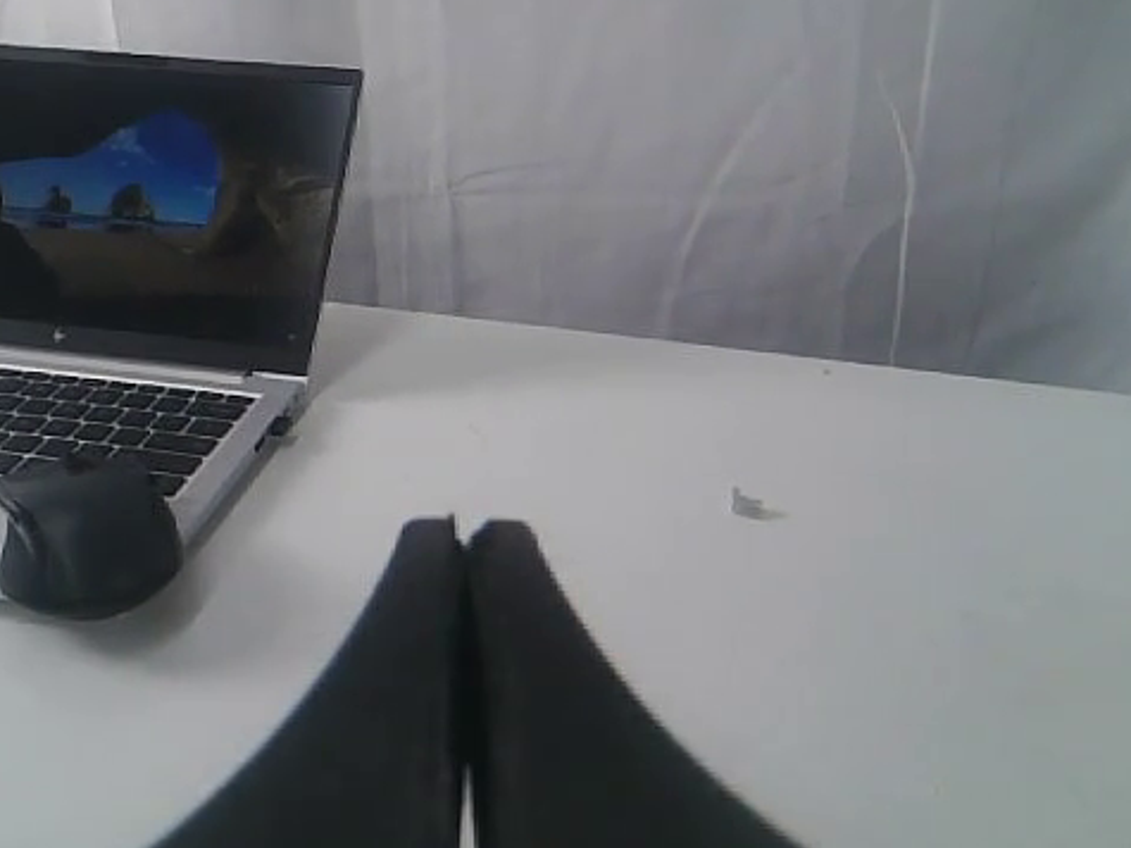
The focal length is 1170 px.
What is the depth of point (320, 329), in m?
0.761
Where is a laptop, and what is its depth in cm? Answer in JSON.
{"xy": [86, 260], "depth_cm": 69.0}
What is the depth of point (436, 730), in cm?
7.9
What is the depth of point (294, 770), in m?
0.073
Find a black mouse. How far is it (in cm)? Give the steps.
Pixel: (91, 539)
Opposite edges: (2, 546), (178, 531)
Size in the image = √((178 - 2)² + (546 - 531)²) = 177 px
Physical size ≈ 6.8 cm
Distance from the camera = focal length × physical size / size in the image = 1170 × 6.8 / 177 = 44.9 cm
